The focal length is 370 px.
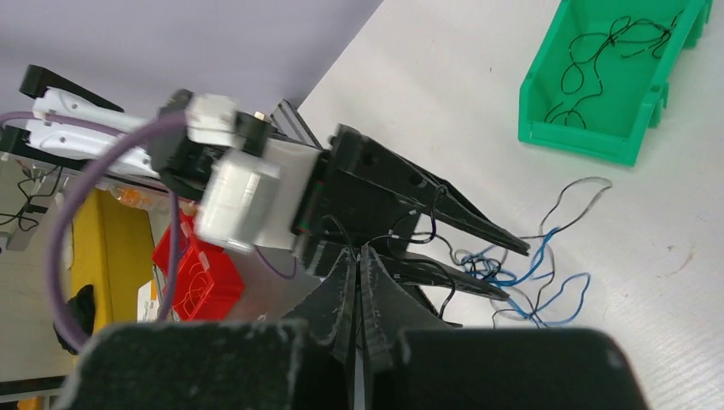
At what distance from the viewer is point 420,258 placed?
0.217 metres

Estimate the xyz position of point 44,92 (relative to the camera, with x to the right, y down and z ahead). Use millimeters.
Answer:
(-296, -108, 340)

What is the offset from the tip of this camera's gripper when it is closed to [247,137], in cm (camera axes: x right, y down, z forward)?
(-4.8, -4.8, 0.8)

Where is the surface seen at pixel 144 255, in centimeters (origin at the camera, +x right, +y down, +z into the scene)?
(-155.2, 33.7, 260.4)

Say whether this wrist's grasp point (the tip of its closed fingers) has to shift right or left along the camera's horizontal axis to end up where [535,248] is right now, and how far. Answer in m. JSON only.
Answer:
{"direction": "right", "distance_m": 0.200}

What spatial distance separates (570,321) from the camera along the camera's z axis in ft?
1.264

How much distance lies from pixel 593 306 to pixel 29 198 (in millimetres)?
910

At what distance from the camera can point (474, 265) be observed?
460mm

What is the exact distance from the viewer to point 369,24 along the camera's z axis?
0.691 meters

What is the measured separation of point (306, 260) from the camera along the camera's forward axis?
0.200 m

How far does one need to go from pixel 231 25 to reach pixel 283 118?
7.87 inches

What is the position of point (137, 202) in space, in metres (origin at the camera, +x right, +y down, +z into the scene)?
(-0.486, -0.014, 0.791)

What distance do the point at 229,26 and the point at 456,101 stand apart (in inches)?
16.52

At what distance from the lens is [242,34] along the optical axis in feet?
2.173

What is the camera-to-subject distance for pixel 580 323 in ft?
1.245

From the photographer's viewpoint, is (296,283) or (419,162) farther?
(296,283)

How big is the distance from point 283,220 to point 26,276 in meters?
3.084

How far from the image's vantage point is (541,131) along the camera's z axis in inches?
16.18

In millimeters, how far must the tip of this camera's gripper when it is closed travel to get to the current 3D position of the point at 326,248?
53

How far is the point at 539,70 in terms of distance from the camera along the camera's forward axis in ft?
1.292

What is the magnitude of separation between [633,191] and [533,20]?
26.7cm

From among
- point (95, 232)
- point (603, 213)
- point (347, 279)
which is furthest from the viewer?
point (95, 232)

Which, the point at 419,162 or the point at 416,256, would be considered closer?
the point at 416,256

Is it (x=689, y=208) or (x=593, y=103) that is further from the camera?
(x=593, y=103)

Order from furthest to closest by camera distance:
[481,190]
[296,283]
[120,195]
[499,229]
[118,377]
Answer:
[120,195] → [296,283] → [481,190] → [499,229] → [118,377]

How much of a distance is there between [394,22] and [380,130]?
20.7 cm

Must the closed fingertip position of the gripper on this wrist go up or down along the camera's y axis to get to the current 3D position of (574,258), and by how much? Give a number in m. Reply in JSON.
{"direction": "down", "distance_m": 0.036}
